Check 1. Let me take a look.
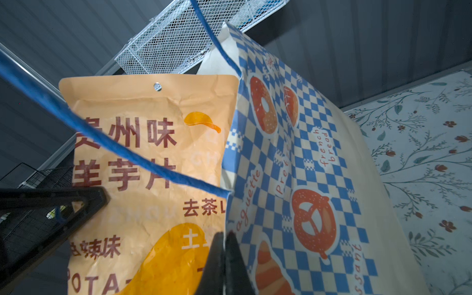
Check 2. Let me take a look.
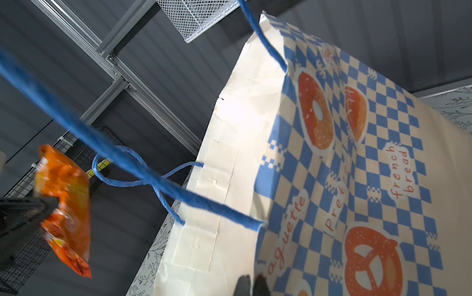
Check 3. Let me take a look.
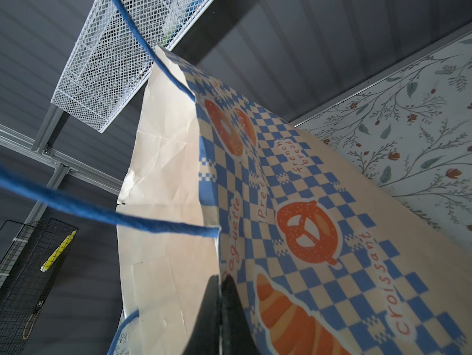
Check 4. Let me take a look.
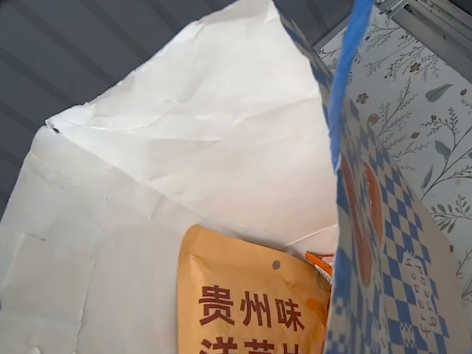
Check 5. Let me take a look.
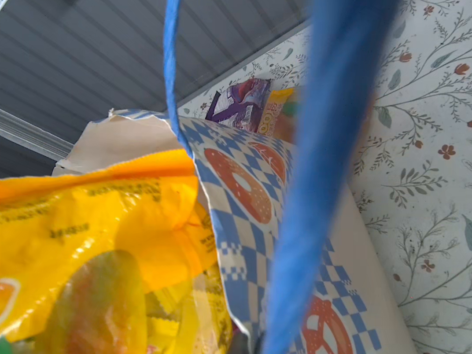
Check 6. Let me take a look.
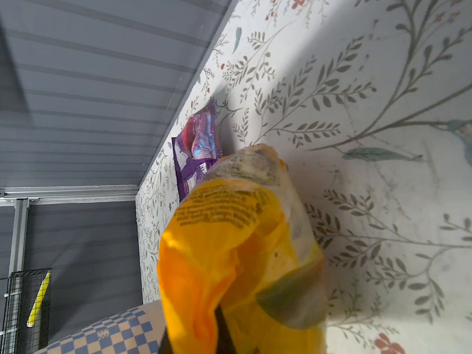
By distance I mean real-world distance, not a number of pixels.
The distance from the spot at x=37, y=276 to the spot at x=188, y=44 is 769 mm.
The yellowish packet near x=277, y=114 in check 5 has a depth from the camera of 439 mm.
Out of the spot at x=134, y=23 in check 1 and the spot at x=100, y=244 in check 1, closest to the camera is the spot at x=100, y=244 in check 1.
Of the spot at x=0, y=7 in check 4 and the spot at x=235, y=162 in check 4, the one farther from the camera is the spot at x=0, y=7 in check 4.
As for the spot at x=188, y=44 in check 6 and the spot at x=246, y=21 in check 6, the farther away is the spot at x=188, y=44 in check 6.
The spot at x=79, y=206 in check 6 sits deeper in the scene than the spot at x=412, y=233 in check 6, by 607 mm.
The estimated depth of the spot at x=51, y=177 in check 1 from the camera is 532 mm.
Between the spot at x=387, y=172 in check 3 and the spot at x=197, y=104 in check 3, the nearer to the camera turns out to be the spot at x=197, y=104 in check 3.
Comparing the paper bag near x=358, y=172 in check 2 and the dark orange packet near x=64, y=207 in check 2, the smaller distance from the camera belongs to the paper bag.
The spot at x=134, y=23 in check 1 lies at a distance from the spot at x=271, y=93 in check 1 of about 499 mm.
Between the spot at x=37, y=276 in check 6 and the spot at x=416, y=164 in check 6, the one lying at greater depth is the spot at x=37, y=276 in check 6.
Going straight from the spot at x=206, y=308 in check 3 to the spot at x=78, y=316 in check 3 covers 867 mm.
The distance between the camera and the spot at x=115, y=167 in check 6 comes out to 685 mm.
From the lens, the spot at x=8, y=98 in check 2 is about 614 mm away.
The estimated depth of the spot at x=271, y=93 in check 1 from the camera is 152 mm.
